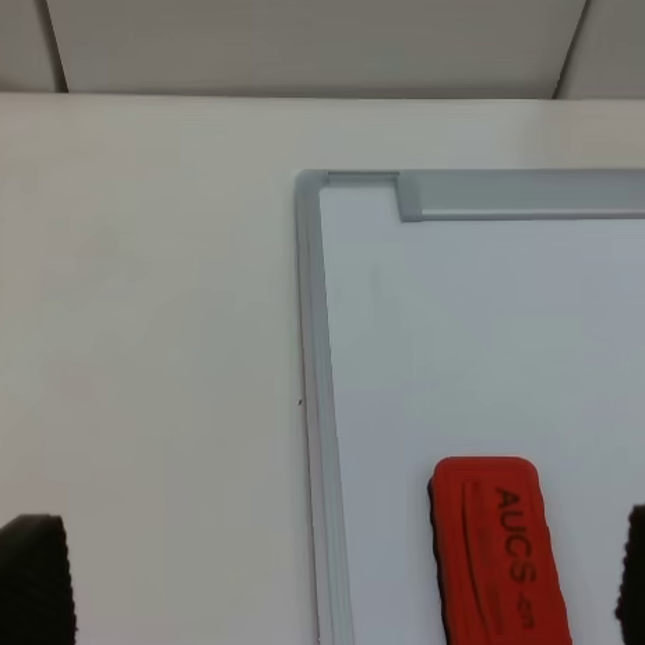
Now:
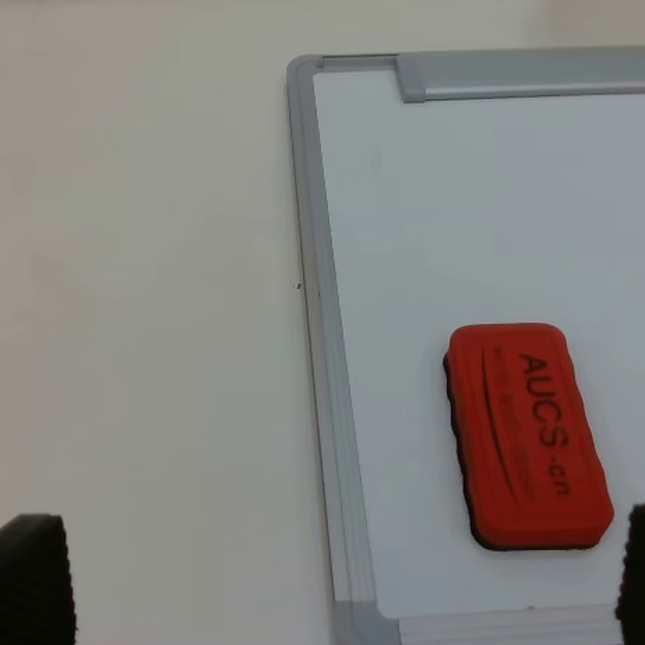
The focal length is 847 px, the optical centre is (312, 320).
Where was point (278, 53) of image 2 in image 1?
[288, 166]
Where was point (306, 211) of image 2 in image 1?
[309, 329]
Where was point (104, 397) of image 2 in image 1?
[120, 511]
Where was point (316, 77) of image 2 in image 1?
[322, 192]
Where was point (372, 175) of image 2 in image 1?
[370, 294]
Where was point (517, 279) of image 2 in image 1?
[498, 405]
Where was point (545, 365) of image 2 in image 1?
[518, 499]
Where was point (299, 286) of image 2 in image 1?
[300, 402]
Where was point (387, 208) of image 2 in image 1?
[383, 329]
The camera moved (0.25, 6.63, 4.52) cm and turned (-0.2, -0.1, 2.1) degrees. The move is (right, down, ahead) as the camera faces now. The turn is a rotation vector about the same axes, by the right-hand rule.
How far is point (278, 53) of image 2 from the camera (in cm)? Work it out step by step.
In image 1: (288, 166)
Lens distortion: small
With the camera's turn undone = (288, 166) rotated by (0.2, 0.1, -2.1) degrees = (284, 164)
Shift in y = 164 - 53 = 111 px
Pixels from centre = 164 - 320 = -156 px
Depth = (focal length * move down - pixels from centre * move ahead) / shift = (847 * 6.63 - (-156) * 4.52) / 111 = (5615.61 - (-705.12)) / 111 = 6320.73 / 111 = 56.9 cm
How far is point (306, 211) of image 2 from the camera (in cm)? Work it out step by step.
In image 1: (309, 329)
Lens distortion: small
With the camera's turn undone = (309, 329) rotated by (0.2, 0.1, -2.1) degrees = (311, 326)
Shift in y = 326 - 211 = 115 px
Pixels from centre = 326 - 320 = 6 px
Depth = (focal length * move down - pixels from centre * move ahead) / shift = (847 * 6.63 - 6 * 4.52) / 115 = (5615.61 - 27.12) / 115 = 5588.49 / 115 = 48.6 cm
